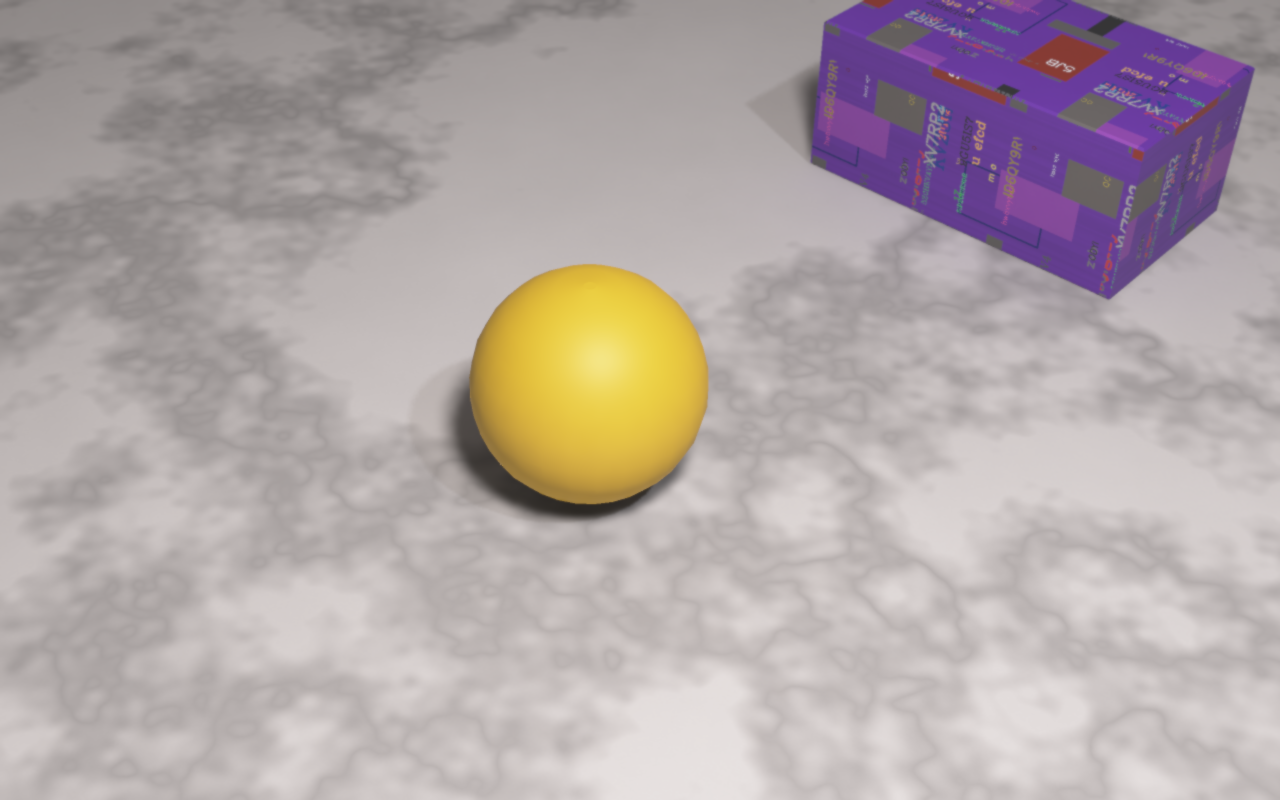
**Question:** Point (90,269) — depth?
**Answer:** Somewhere near 58.6 cm.

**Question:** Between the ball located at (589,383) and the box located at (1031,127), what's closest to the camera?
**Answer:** Going with the ball.

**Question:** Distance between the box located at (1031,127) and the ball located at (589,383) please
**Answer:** Approximately 20.1 cm.

